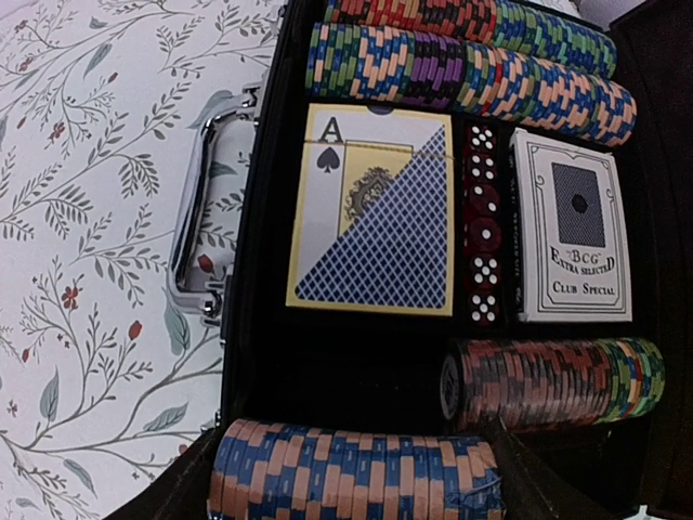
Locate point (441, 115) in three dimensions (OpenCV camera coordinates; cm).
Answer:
(4.2, -6.5, 15.6)

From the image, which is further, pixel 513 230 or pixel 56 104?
pixel 56 104

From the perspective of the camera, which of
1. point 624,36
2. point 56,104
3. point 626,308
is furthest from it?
point 56,104

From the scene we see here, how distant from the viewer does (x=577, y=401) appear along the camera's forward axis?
4.58 inches

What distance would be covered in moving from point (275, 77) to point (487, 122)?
0.10 metres

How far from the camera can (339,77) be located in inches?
5.94

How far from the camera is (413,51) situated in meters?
0.14

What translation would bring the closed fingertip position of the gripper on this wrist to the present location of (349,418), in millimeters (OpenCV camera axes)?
(-1, 13, 47)

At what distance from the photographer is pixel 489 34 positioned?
160 mm

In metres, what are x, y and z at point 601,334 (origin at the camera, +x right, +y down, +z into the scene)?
(0.119, 0.036, 0.143)

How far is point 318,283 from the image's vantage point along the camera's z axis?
139mm

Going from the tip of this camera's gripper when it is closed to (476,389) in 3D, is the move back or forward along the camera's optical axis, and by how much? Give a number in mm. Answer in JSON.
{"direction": "forward", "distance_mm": 24}

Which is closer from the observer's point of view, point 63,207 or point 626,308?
point 626,308

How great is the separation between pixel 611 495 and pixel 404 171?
193 mm

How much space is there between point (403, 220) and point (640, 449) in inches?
6.66

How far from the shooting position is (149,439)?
14.8 cm

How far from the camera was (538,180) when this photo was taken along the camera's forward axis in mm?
152

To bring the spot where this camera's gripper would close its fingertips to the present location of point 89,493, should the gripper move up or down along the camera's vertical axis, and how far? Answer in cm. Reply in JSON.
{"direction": "down", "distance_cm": 7.7}

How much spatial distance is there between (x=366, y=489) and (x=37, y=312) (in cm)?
20.1

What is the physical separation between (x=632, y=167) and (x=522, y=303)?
4.09 inches

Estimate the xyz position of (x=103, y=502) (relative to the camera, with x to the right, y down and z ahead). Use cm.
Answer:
(-13.2, 13.2, 13.8)

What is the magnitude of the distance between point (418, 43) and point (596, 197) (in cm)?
11.2

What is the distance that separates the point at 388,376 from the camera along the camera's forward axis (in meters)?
0.14

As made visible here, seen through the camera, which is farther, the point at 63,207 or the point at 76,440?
the point at 63,207

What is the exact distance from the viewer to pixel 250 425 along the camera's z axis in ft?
0.28

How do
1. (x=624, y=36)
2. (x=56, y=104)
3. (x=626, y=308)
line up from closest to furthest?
1. (x=626, y=308)
2. (x=624, y=36)
3. (x=56, y=104)

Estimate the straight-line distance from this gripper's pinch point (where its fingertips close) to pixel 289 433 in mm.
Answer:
20
